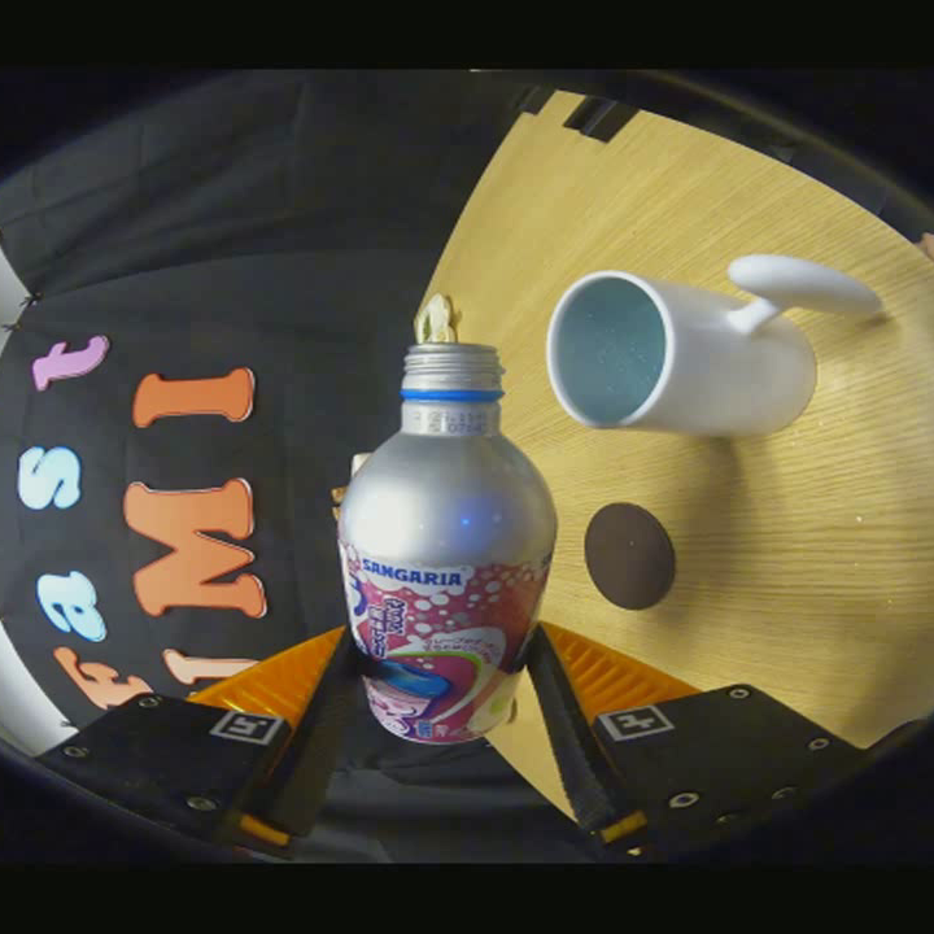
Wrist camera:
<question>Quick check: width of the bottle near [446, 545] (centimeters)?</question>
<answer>around 5.6cm</answer>
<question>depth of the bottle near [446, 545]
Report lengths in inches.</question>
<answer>around 3.7in</answer>
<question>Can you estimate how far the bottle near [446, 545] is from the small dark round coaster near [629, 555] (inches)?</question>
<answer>around 6.5in</answer>
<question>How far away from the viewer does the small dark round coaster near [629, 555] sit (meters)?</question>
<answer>around 0.216m</answer>
